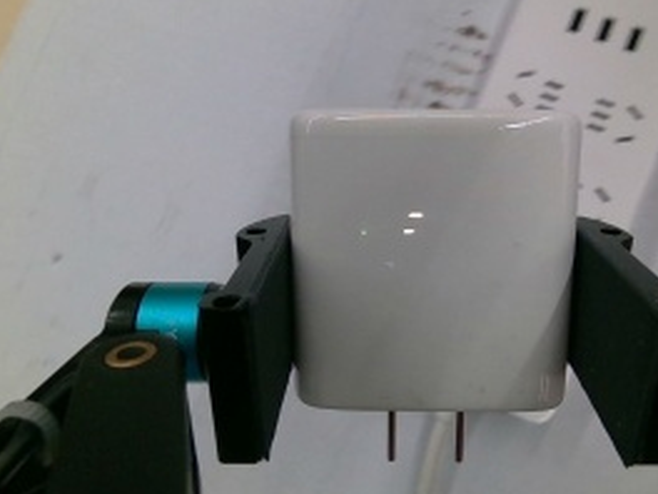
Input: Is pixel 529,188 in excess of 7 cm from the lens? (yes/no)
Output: yes
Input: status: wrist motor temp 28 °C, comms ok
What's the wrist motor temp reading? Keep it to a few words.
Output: 28 °C
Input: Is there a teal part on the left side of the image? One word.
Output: Yes
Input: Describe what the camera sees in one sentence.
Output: A black gripper is holding a white plug adapter with two prongs pointing down, with a white power strip on a pale surface behind it.
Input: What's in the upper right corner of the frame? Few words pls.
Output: a white power strip
